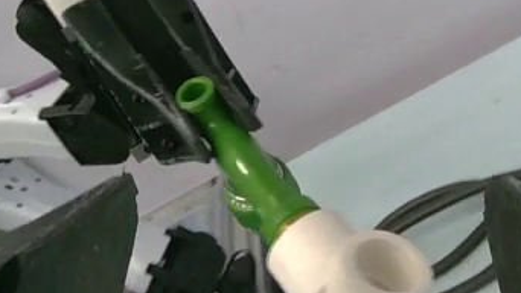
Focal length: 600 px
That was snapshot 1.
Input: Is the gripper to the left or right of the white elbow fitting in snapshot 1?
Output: left
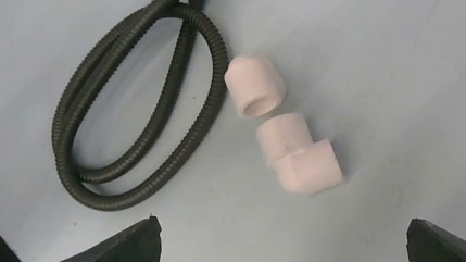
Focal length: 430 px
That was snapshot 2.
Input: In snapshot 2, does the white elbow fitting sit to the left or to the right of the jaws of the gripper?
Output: right
